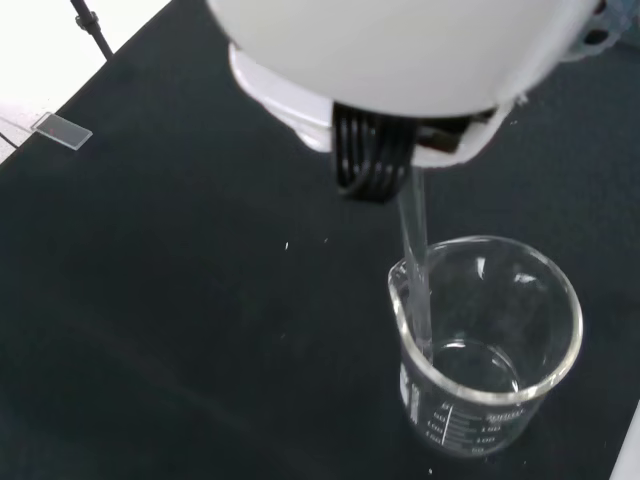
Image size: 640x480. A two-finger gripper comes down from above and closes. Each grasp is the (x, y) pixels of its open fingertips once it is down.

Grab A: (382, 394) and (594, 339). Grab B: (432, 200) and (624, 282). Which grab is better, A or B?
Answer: A

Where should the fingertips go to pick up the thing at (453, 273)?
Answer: [[366, 309], [586, 372]]

